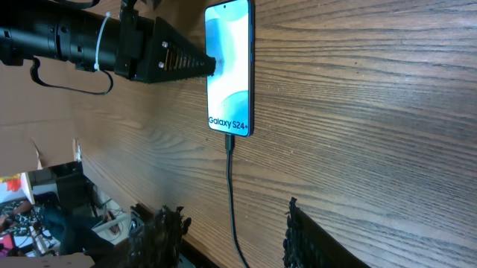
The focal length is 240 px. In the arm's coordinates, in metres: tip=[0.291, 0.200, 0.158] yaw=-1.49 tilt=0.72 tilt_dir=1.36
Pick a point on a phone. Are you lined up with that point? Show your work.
Phone: pixel (229, 15)
Spot straight below the gripper: (356, 138)
Offset right in the image ≈ -0.149 m
Offset up in the image ≈ 0.123 m
Image right, in the arm's axes = (cos(yaw), sin(yaw)) = (cos(-1.49), sin(-1.49)) = (0.081, -0.997)
Image up, in the arm's axes = (-sin(yaw), cos(yaw)) = (0.997, 0.081)
Move = offset right · image right + offset up · image up = -0.149 · (0.081, -0.997) + 0.123 · (0.997, 0.081) = (0.111, 0.159) m
New position = tip + move = (0.291, 0.200) + (0.111, 0.159) = (0.402, 0.359) m
Distance to move = √(0.111² + 0.159²) = 0.194 m
Lined up (within 0.02 m)? 0.194 ≥ 0.02, so no
